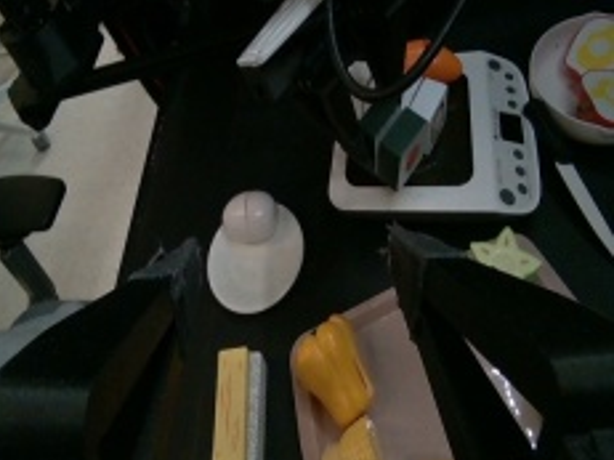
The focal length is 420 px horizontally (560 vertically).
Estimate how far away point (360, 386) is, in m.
0.319
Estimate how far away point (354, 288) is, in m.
0.390
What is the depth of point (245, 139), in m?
0.524
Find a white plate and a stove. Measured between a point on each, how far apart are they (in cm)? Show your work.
White plate: pixel (267, 267), depth ≈ 41.5 cm
Stove: pixel (495, 134), depth ≈ 40.4 cm
Gap across the image ≈ 24.3 cm
Depth gap = 41.5 - 40.4 = 1.1 cm
Straight-line distance = √(gap across the image² + depth gap²) = √(24.3² + 1.1²) = 24.3 cm
